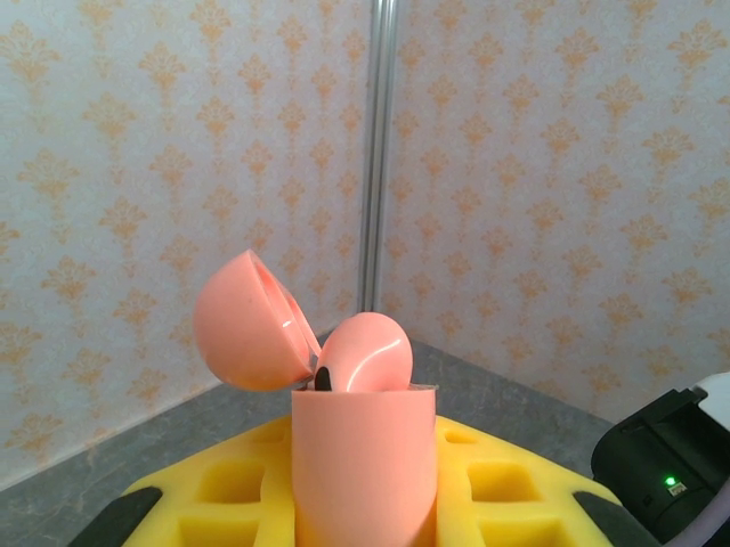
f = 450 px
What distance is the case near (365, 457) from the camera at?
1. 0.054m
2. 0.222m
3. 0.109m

1

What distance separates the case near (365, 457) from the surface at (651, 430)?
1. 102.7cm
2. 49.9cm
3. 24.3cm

3

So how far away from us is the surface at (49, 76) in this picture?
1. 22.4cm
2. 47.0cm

2

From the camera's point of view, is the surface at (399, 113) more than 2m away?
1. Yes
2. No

2

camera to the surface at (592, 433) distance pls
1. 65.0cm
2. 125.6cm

1

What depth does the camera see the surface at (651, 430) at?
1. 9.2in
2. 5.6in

1

